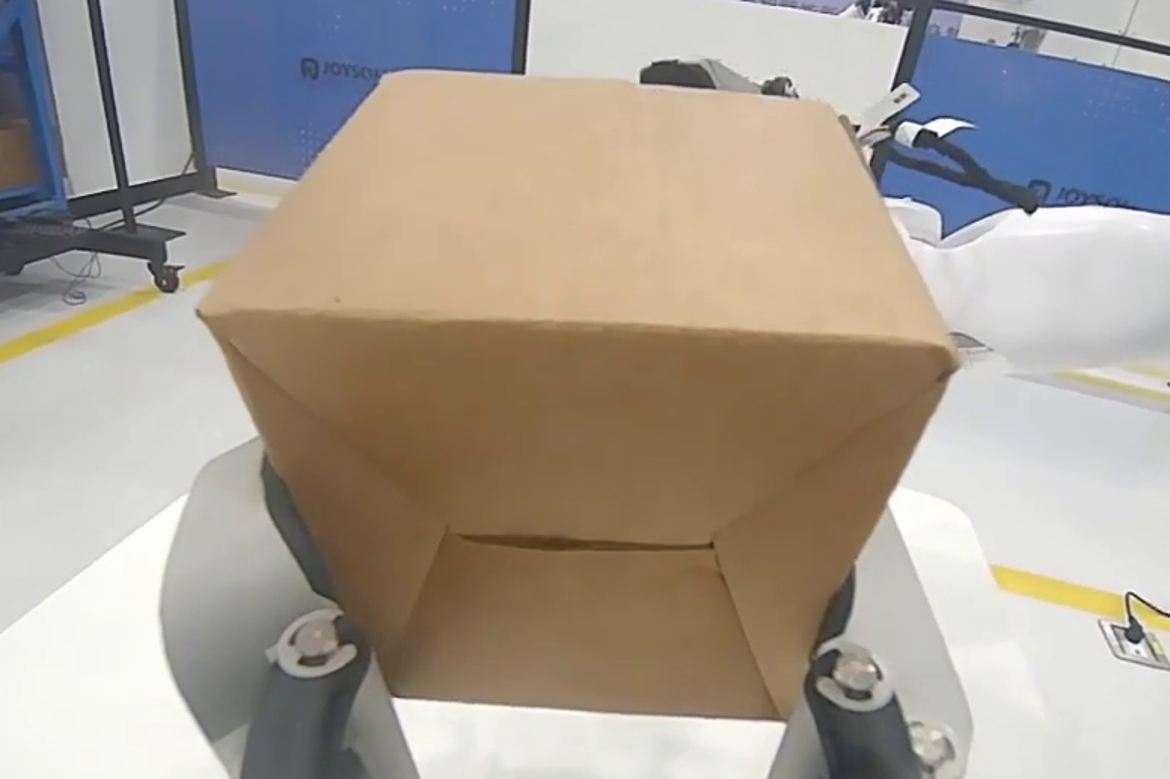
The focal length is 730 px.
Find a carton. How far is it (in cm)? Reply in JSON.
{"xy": [570, 335], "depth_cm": 7.8}
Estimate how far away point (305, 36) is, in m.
2.909
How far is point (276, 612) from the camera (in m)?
0.093
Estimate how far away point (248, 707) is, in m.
0.090
